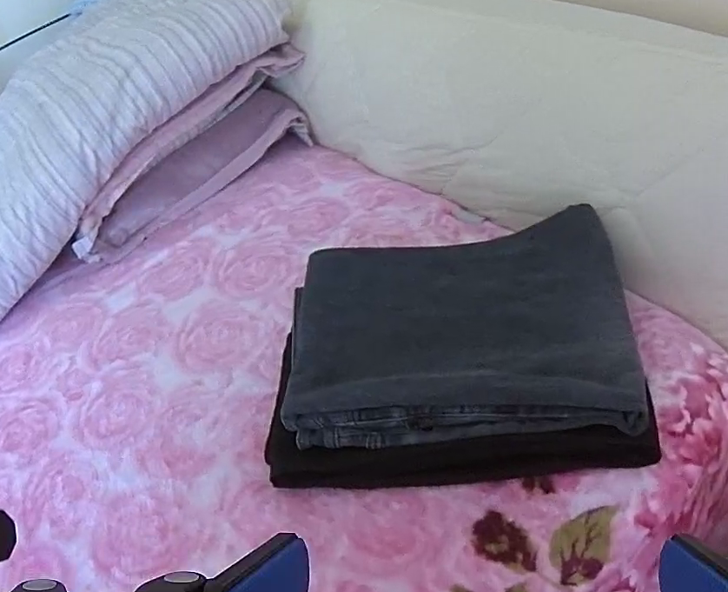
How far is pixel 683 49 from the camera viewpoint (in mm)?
605

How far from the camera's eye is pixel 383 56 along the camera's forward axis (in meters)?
0.921

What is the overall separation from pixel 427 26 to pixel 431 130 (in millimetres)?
152

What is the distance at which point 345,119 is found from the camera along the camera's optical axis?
3.373 ft

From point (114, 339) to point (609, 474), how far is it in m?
0.655

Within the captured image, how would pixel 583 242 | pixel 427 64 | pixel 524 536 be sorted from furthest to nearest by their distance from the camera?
pixel 427 64 → pixel 583 242 → pixel 524 536

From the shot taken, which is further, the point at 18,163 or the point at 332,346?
the point at 18,163

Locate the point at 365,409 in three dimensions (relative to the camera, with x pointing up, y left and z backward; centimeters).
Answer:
(-9.6, -0.1, -55.2)

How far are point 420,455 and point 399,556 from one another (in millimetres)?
89

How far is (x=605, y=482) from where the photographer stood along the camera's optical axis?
511 millimetres

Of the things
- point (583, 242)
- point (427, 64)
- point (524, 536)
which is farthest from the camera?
point (427, 64)

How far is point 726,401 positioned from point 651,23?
43.7 cm

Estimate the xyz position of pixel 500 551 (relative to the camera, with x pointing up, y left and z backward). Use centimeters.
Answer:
(-20.4, -10.7, -48.4)

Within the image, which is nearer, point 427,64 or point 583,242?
point 583,242

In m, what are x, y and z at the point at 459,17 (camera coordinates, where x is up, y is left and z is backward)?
(0.378, -0.116, -0.816)

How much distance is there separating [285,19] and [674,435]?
35.85 inches

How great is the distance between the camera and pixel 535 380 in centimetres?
52.9

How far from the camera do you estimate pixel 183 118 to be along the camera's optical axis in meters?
0.986

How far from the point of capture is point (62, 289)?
3.198 feet

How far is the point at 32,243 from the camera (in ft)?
2.942

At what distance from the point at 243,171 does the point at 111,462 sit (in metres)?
0.579

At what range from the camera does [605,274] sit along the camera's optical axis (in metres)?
0.620

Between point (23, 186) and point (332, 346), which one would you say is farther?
point (23, 186)
